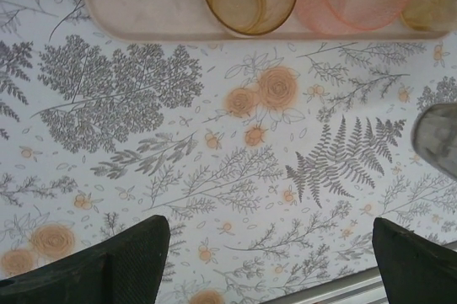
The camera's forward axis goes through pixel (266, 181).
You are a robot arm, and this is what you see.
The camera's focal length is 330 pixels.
Find the orange tumbler in the camera frame (x right, y down, z forward) and report its coordinates in centimetres.
(-1.6, -17.3, 31.6)

